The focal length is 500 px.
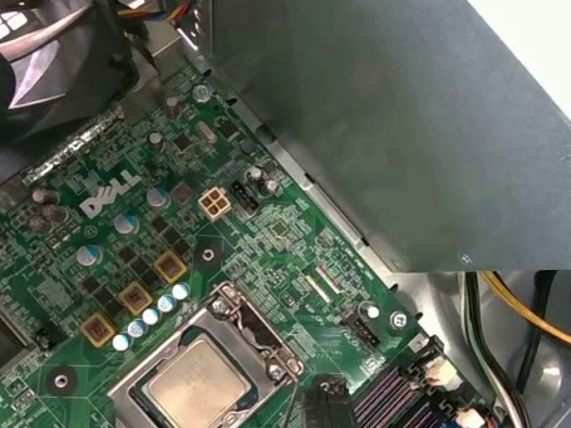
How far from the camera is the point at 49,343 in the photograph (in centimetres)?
19.9

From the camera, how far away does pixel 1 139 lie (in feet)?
0.510

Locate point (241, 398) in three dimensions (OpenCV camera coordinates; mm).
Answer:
(-18, 76, 204)

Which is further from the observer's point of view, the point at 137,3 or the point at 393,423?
the point at 393,423

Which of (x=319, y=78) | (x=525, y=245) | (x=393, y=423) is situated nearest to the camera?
(x=525, y=245)

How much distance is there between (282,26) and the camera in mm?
149

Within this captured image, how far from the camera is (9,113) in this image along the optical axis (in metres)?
0.148

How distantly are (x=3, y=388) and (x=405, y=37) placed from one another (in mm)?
195

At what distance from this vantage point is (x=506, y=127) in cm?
9.9

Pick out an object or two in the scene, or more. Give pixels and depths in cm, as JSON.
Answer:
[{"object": "grey power supply", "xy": [461, 67], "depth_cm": 9.8}, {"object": "motherboard socket", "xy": [136, 388], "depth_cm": 20.0}, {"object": "cpu", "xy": [195, 388], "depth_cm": 20.1}]

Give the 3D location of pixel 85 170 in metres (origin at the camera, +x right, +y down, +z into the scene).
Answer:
(-0.084, -0.019, 0.212)

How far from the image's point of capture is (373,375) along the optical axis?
0.217 meters

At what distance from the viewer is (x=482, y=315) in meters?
0.238

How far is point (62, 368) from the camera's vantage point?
0.200 meters

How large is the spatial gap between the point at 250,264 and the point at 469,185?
114mm

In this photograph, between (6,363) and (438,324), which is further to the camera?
(438,324)

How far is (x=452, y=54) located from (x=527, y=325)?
0.189 metres

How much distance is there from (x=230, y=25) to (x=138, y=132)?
66mm
